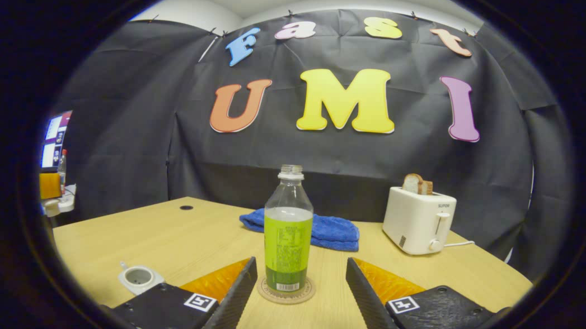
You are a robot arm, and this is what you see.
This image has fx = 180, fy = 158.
Input: How far apart, point to point, are the white toaster at [419, 213] and the coaster at [270, 295]? Roughly is fine. Reply in plain English.
Output: Looks like 333 millimeters.
Input: 20 millimeters of clearance, enough for the bottle at [287, 207]? (yes/no)
Output: no
Input: Seen from the camera, which is farther off, the blue cloth at [334, 232] or the bottle at [287, 207]? Reply in plain English.
Output: The blue cloth is deeper.
